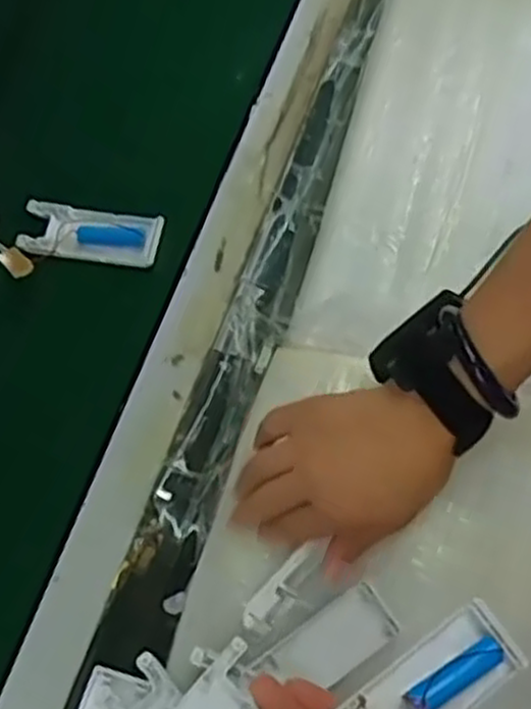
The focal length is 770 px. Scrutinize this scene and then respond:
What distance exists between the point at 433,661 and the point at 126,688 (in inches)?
7.99

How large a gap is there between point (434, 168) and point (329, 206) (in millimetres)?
83

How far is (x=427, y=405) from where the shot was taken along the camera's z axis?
404 mm

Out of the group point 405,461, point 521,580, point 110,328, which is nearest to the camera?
point 405,461

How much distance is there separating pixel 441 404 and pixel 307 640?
0.601ft

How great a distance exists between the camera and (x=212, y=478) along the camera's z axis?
1.725ft

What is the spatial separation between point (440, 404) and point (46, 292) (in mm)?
334

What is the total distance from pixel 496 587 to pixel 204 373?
0.792ft

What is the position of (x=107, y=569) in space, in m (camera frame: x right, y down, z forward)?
(-0.102, 0.141, 0.519)

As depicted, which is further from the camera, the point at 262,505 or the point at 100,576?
the point at 100,576

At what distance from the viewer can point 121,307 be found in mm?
599

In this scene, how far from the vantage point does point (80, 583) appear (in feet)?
1.701

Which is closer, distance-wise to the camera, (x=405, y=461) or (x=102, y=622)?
(x=405, y=461)

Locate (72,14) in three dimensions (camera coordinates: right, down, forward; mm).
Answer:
(-168, -299, 699)

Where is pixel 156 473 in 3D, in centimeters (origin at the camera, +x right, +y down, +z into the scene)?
(-7.2, 8.0, 53.0)

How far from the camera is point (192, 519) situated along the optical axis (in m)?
0.516

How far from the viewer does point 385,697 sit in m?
0.361

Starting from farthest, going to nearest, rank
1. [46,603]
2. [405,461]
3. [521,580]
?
1. [46,603]
2. [521,580]
3. [405,461]

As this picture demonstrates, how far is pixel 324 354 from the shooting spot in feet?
1.752

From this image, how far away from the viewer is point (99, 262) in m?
0.591

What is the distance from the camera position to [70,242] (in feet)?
1.946

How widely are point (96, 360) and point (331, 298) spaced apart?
19.2 cm

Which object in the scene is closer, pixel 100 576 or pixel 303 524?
pixel 303 524
